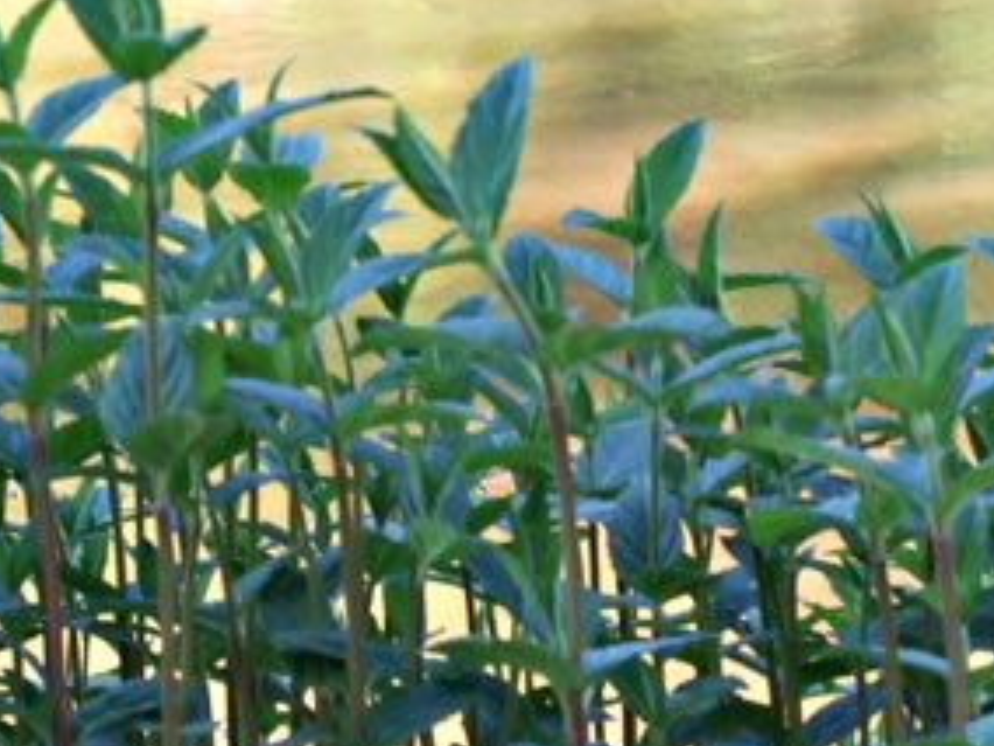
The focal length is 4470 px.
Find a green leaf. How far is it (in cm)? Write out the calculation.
Location: (491, 148)
Opposite edges: (470, 236), (512, 61)
Apparent span = sqrt((512 - 470)^2 + (236 - 61)^2) = 180 px
True span: about 7.2 cm
Depth = focal length * true span / apparent span = 4470 * 7.2 / 180 = 178.8 cm
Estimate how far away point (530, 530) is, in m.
2.012
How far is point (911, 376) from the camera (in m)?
1.789
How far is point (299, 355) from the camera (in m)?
1.956
